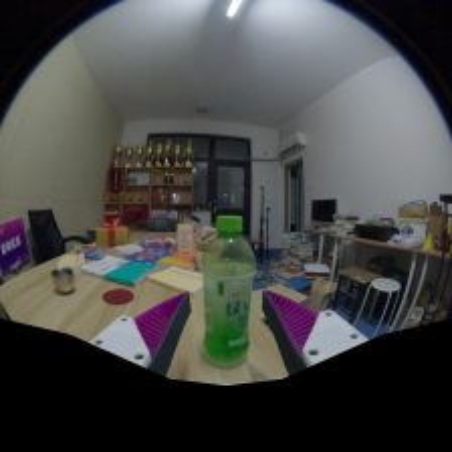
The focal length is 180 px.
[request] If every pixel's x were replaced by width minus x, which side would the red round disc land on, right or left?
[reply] right
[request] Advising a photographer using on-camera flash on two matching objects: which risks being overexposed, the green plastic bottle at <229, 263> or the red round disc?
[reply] the green plastic bottle
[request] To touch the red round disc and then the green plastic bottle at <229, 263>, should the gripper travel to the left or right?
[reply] right
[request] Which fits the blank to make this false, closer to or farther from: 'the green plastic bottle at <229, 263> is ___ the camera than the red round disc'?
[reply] farther from
